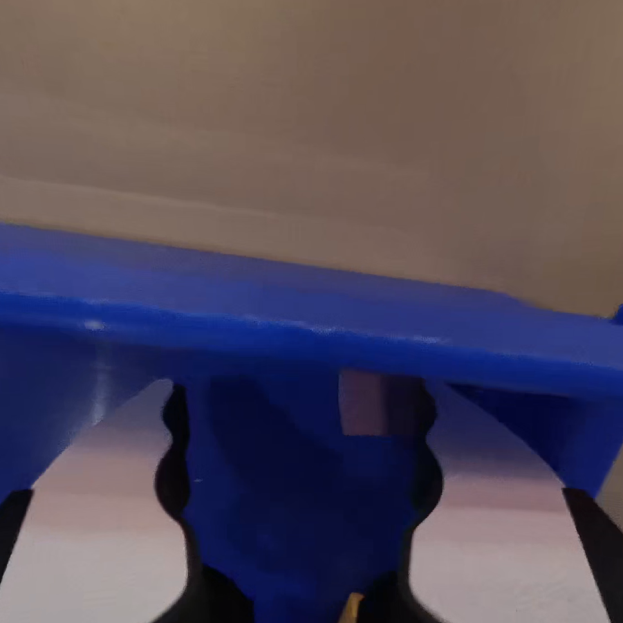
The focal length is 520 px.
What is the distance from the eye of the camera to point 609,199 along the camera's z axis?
0.517 ft

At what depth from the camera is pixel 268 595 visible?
0.641ft

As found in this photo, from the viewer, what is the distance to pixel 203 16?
14.7 cm

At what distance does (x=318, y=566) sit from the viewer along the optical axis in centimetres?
19.0

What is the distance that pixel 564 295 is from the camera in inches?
6.49

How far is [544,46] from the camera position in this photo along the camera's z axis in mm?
149

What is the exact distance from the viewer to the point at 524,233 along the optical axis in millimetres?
160
